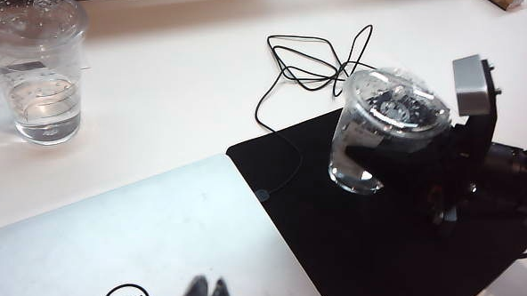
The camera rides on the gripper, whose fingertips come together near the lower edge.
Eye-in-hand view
Looking at the image, is the laptop situated on the gripper's left or right? Reply in plain English.
That's left.
How far in front of the end effector tip, along its axis, is the laptop? No need to be exact. Reply in plain English.
The laptop is 0.19 m ahead.
0.7 m forward along the gripper axis — would that still leave it short of the cup at <29, 28>? True or false?
false
side-to-side offset of the cup at <29, 28> from fingertips
No need to be exact. Reply in plain English.
Best guess: 0.19 m left.
